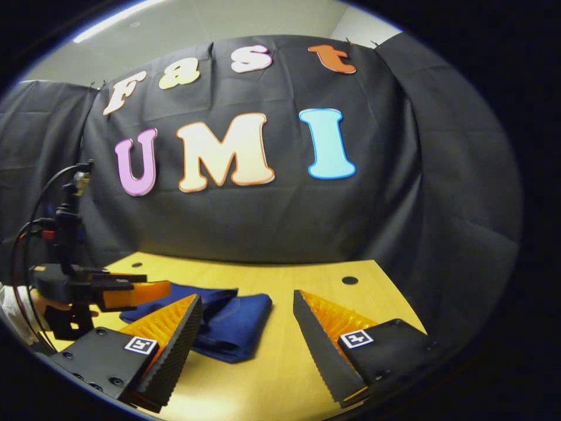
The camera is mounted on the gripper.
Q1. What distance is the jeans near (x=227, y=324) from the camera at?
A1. about 0.301 meters

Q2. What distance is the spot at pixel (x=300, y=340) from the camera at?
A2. about 0.309 meters

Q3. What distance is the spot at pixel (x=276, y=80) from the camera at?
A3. about 0.599 meters

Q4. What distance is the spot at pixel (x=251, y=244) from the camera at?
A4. about 0.680 meters

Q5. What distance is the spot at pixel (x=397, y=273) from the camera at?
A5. about 0.543 meters

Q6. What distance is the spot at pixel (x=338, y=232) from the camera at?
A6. about 0.650 meters

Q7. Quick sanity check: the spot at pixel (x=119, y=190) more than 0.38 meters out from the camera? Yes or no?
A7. yes

